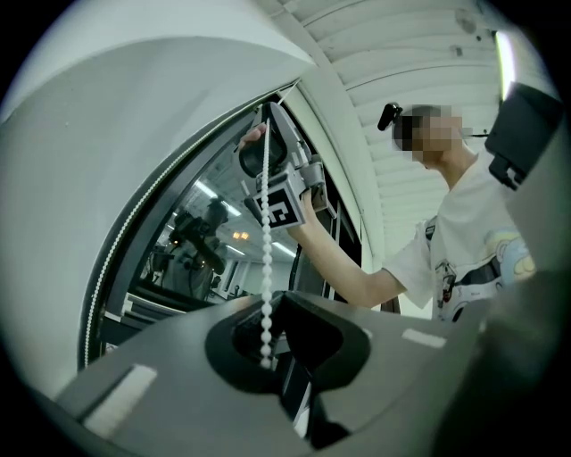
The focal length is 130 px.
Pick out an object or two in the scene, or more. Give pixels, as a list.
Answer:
- bead chain (267,260)

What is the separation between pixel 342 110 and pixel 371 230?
1.839 m

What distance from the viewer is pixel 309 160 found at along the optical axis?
0.192m

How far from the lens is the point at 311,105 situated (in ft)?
2.669

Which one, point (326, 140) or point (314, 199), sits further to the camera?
point (326, 140)

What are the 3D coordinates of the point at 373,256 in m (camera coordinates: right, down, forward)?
(2.002, 0.655, 2.681)

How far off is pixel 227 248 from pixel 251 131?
0.208m

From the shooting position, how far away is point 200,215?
0.220 meters

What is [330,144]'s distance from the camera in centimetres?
102.4

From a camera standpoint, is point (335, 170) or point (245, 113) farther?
point (335, 170)

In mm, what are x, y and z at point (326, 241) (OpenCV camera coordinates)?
(74, 24, 228)

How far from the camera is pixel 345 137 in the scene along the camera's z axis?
1005 millimetres

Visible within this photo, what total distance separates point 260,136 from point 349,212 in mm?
1050

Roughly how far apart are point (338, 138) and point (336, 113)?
21.5cm

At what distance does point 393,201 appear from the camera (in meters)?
1.694

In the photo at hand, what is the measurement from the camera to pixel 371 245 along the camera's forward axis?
7.782 ft

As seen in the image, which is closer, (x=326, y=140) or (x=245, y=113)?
(x=245, y=113)

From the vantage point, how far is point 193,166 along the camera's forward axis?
0.669 feet
